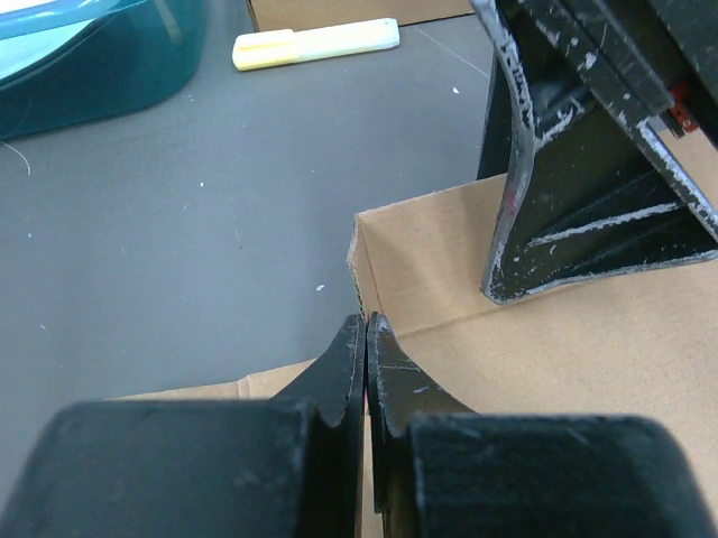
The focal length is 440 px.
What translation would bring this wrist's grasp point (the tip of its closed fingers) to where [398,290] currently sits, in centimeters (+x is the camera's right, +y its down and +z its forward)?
(1.4, -1.0, 4.1)

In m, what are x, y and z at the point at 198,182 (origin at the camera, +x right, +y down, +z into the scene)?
(-0.100, -0.053, 0.263)

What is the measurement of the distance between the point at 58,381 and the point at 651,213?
251 mm

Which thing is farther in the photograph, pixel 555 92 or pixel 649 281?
pixel 649 281

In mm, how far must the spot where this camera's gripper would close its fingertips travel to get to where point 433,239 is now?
55

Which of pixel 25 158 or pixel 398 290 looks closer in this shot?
pixel 398 290

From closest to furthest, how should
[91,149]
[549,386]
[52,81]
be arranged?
[549,386] < [52,81] < [91,149]

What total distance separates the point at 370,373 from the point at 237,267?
150 mm

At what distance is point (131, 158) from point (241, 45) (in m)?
0.11

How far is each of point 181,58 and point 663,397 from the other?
0.34 metres

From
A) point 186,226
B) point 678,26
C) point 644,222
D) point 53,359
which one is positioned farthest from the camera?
point 186,226

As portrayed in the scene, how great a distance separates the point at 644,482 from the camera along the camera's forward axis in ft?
0.10

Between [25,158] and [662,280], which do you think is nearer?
[662,280]

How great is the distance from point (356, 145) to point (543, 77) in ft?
0.55

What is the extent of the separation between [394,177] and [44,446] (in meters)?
0.23

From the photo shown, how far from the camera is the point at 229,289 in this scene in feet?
0.72

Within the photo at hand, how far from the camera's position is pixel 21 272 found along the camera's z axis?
243mm

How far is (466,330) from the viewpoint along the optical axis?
195mm

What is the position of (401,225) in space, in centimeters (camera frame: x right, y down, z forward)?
(1.5, -1.8, 18.1)

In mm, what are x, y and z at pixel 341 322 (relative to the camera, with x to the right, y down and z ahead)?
(-11, 24, 205)

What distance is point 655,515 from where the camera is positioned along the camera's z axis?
0.094 ft

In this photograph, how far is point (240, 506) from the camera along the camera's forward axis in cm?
3.0

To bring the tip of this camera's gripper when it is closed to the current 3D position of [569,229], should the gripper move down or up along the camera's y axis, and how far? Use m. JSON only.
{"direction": "up", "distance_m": 0.032}

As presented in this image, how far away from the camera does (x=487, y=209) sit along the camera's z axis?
0.18 metres

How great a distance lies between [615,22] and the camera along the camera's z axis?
3.29 inches

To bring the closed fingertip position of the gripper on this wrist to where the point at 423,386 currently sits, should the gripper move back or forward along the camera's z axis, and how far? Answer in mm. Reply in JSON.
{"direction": "back", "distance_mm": 62}

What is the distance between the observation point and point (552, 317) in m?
0.19
